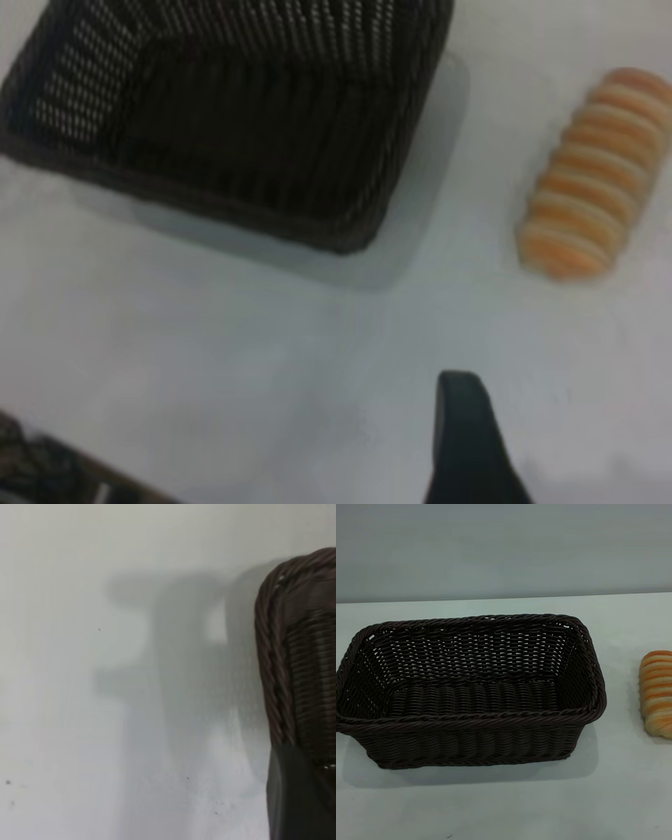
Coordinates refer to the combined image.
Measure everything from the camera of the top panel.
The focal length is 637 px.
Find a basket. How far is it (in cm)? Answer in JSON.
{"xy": [241, 115], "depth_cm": 50.4}
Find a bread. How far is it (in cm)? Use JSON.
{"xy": [588, 173], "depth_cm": 38.8}
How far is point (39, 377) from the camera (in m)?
0.497
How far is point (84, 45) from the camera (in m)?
0.475
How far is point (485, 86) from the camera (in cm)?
47.6
